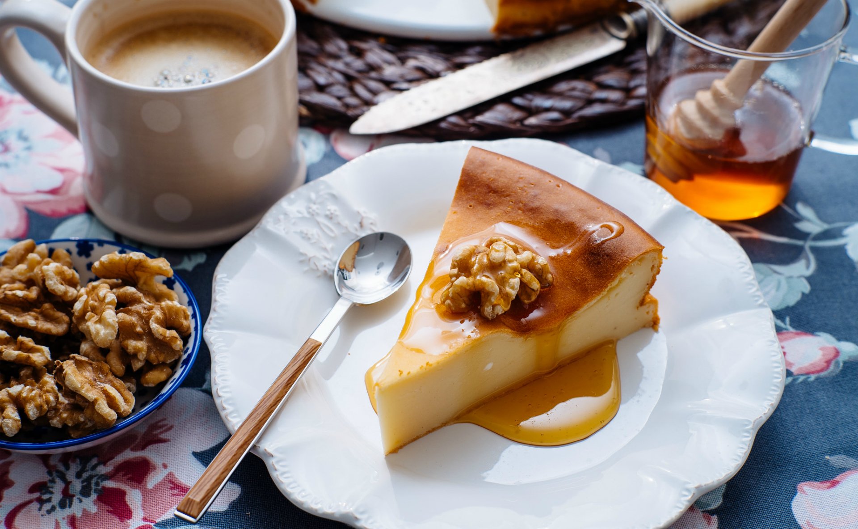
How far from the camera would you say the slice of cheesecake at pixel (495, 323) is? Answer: From the viewpoint of this photo, the slice of cheesecake at pixel (495, 323) is 0.401 metres away.
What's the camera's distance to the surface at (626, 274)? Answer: The surface at (626, 274) sits 0.419 metres from the camera.
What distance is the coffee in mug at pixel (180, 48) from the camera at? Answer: The depth of the coffee in mug at pixel (180, 48) is 0.447 metres.
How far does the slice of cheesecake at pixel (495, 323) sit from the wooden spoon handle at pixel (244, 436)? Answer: As the crow flies, the wooden spoon handle at pixel (244, 436) to the slice of cheesecake at pixel (495, 323) is 0.098 metres.
